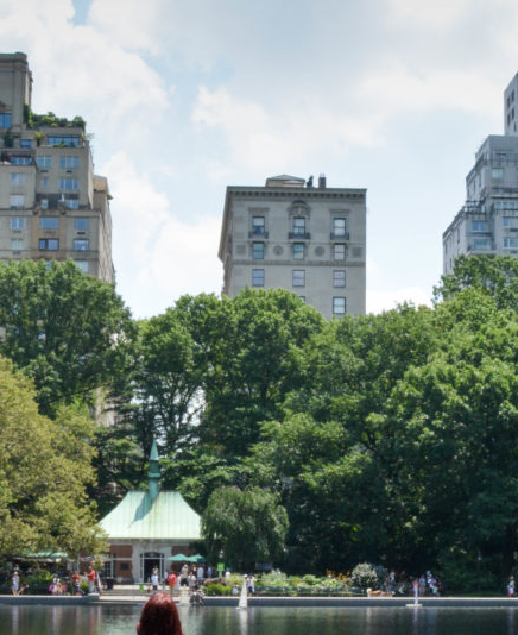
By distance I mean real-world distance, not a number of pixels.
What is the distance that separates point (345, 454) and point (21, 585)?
21.3 metres

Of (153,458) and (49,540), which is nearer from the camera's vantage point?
(49,540)

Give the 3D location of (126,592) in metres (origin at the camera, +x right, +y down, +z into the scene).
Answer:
(-7.61, 15.79, 64.84)

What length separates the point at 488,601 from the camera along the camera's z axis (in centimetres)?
5773

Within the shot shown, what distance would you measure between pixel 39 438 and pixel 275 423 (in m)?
18.3

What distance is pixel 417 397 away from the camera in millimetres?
66699

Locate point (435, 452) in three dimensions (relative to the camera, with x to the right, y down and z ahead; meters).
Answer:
(10.03, 7.67, 64.59)

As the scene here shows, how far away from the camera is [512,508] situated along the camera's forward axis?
206ft

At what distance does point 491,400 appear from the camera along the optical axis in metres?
64.3

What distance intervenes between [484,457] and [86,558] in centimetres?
2371

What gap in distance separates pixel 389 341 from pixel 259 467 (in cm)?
1184

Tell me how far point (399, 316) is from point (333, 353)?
5.06m

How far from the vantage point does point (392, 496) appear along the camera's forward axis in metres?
68.4

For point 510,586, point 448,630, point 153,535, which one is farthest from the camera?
point 153,535

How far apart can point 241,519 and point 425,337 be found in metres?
17.4

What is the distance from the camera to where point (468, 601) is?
5784 centimetres

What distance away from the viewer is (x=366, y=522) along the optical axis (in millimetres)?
69288

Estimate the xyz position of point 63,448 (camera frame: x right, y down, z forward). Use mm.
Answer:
(-11653, 7828, 67245)

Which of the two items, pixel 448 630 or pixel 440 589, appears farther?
pixel 440 589

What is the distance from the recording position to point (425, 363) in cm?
7360

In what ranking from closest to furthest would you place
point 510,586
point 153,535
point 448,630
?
point 448,630 < point 510,586 < point 153,535

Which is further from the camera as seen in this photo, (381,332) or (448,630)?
(381,332)

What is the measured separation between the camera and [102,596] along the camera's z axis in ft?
200
